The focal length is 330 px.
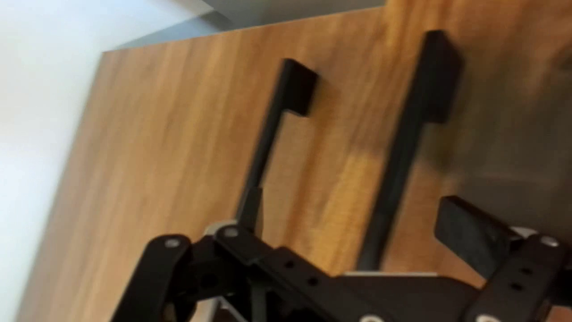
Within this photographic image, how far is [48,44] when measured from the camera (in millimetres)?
603

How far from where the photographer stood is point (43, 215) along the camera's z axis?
651 mm

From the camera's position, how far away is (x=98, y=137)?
0.548m

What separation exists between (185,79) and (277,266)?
351 mm

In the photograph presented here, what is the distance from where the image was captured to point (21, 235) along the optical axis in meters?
0.635

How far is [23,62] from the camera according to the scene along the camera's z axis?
0.584m

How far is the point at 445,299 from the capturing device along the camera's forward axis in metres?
0.086

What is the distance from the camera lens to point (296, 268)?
0.292 feet

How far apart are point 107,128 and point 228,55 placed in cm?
30.1

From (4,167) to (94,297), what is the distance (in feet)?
1.152

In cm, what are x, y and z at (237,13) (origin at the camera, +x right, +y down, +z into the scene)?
(-11.5, -33.3, 73.4)

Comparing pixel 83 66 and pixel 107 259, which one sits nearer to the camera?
pixel 107 259

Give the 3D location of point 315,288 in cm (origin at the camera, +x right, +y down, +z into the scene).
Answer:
(0.7, 3.1, 8.1)

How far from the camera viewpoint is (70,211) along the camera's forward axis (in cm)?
56.7

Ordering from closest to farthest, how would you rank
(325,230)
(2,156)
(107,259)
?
(325,230) → (107,259) → (2,156)

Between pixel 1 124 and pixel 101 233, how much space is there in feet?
1.048

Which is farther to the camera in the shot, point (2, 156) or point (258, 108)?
point (2, 156)

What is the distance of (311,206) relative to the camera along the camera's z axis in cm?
23.3

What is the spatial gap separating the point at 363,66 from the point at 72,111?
63.3 cm

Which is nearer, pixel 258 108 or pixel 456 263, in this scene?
pixel 456 263

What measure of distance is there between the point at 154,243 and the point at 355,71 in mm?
183

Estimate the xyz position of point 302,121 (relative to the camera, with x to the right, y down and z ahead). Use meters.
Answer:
(0.011, -0.031, 0.255)

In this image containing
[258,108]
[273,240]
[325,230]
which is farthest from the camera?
[258,108]
